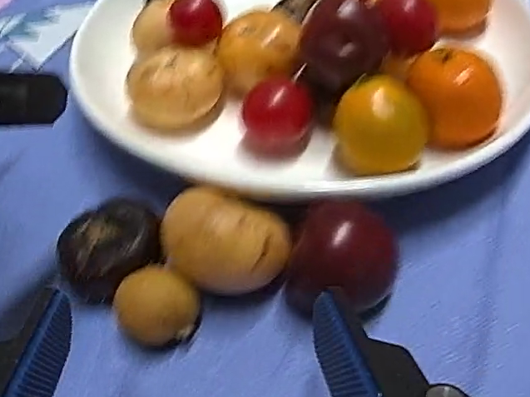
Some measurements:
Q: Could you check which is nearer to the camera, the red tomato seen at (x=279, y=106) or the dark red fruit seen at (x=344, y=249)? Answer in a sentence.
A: Of the red tomato seen at (x=279, y=106) and the dark red fruit seen at (x=344, y=249), the lower depth value goes to the dark red fruit.
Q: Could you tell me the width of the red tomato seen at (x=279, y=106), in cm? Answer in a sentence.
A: The physical width of the red tomato seen at (x=279, y=106) comes out to 3.1cm.
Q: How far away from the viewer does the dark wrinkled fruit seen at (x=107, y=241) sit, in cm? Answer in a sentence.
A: The dark wrinkled fruit seen at (x=107, y=241) appears at a camera distance of 19.2cm.
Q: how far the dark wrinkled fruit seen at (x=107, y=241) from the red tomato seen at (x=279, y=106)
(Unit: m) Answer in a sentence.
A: The distance of the dark wrinkled fruit seen at (x=107, y=241) from the red tomato seen at (x=279, y=106) is about 0.088m.
